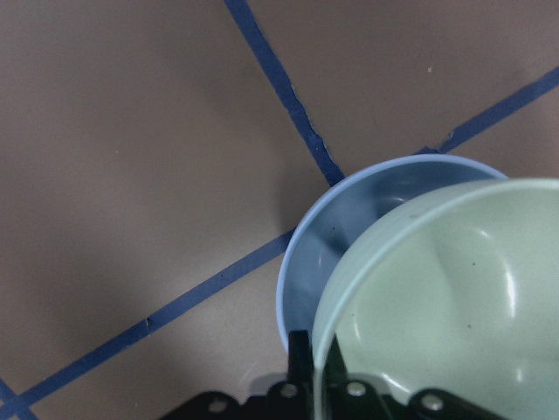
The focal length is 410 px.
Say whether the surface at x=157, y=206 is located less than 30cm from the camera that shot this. Yes
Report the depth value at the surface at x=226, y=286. 24.8cm from the camera.
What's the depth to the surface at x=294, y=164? Its depth is about 23.4cm.
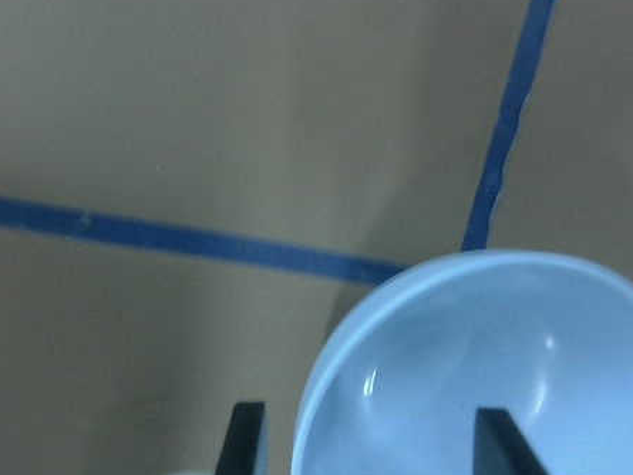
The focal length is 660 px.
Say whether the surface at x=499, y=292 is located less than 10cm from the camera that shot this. No
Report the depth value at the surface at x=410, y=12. 23.1cm from the camera.
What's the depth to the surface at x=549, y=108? Its depth is about 25.0cm.
